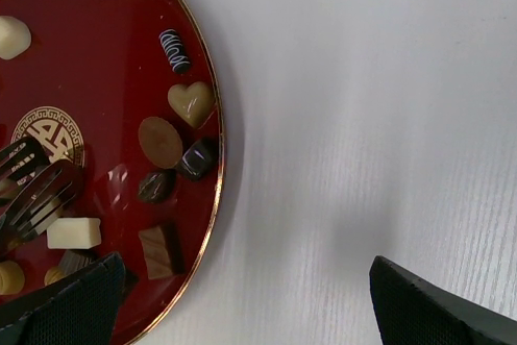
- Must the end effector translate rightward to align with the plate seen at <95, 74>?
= No.
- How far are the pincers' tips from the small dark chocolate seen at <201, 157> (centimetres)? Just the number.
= 10.3
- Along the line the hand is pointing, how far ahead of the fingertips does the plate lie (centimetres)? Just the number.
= 17.2
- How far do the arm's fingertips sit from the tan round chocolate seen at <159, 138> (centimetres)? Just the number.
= 13.1
